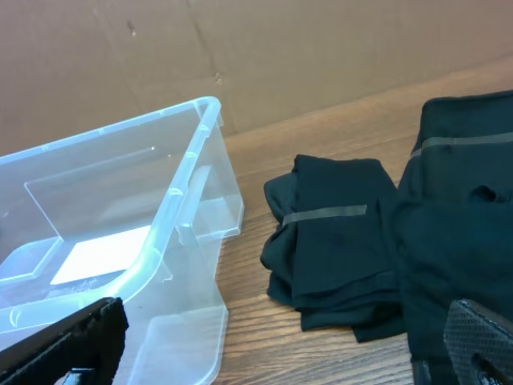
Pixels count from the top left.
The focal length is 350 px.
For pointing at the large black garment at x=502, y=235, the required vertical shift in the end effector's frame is down.
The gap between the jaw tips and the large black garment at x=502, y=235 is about 0.19 metres.
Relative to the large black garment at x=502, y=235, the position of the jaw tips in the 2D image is lower.
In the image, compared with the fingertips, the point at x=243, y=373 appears lower.
